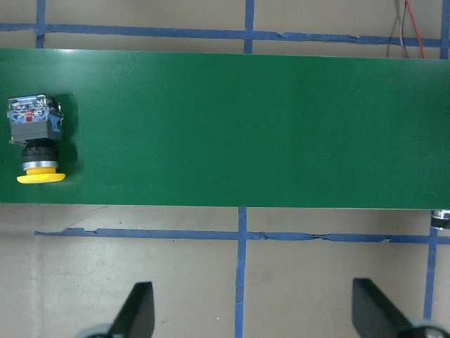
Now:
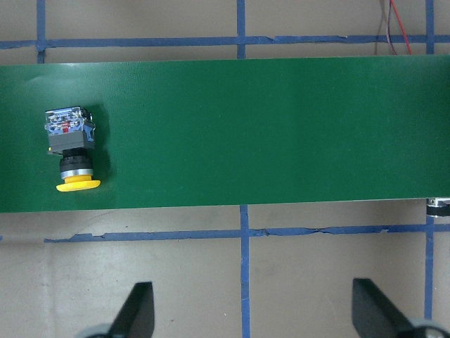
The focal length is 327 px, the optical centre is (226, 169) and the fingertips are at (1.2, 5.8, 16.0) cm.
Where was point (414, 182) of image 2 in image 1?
[417, 193]
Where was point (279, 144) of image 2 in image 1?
[279, 145]
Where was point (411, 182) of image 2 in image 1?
[414, 192]
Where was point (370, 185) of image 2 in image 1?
[371, 193]
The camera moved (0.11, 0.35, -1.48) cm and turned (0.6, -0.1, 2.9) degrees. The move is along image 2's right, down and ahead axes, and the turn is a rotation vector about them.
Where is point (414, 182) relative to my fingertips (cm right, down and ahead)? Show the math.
In image 1: (417, 193)
Lens distortion: small
With the camera's turn undone = (417, 193) rotated by (-0.6, 0.1, -2.9) degrees = (419, 187)
Shift in x = 419 - 414 = 5 px, too small to triangulate
Estimated depth: about 34.2 cm
Right of the camera = (x - centre x) * depth / focal length = (414 - 226) * 34.2 / 327 = 19.7 cm
Down from the camera = (y - centre y) * depth / focal length = (182 - 169) * 34.2 / 327 = 1.4 cm
Offset = (right, down, depth) - fingertips = (19.7, 1.4, 34.2) - (1.2, 5.8, 16.0) = (18.5, -4.4, 18.2) cm
Between the fingers? no
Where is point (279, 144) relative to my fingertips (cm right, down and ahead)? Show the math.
In image 1: (279, 145)
Lens distortion: small
With the camera's turn undone = (279, 145) rotated by (-0.6, 0.1, -2.9) degrees = (278, 146)
Shift in y = 146 - 144 = 2 px, too small to triangulate
Estimated depth: about 34.1 cm
Right of the camera = (x - centre x) * depth / focal length = (279 - 226) * 34.1 / 327 = 5.5 cm
Down from the camera = (y - centre y) * depth / focal length = (144 - 169) * 34.1 / 327 = -2.6 cm
Offset = (right, down, depth) - fingertips = (5.5, -2.6, 34.1) - (1.2, 5.8, 16.0) = (4.3, -8.4, 18.1) cm
Between the fingers? no
